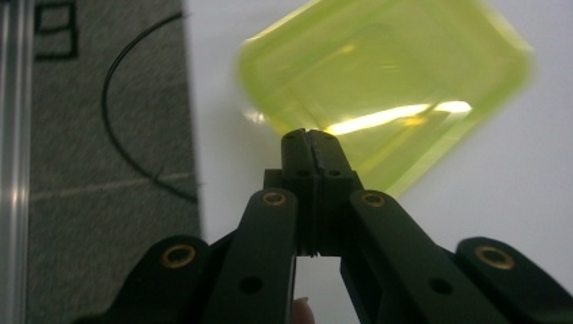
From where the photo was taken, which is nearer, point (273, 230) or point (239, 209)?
point (273, 230)

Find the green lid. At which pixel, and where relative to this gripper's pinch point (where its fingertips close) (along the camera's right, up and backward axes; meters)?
[384,88], offset (0.063, 0.046, -0.094)

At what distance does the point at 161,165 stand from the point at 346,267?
85.9 cm

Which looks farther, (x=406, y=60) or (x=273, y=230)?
(x=406, y=60)

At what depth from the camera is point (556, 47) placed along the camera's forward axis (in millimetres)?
225

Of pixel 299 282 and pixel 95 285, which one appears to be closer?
pixel 299 282

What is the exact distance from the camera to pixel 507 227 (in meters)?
0.191

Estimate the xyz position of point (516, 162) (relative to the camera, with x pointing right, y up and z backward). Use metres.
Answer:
(0.159, 0.000, -0.201)

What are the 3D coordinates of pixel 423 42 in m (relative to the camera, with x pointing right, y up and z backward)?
(0.100, 0.087, -0.213)

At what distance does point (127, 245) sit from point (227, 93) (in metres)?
0.784

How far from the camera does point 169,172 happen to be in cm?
85.1

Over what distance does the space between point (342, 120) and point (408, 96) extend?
0.166ft

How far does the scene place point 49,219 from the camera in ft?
2.617

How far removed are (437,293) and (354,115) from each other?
15.9 cm

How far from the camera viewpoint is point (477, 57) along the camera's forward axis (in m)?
0.215

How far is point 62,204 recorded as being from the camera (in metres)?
0.808

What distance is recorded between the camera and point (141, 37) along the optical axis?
0.922 metres

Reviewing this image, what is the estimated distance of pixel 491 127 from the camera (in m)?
0.204
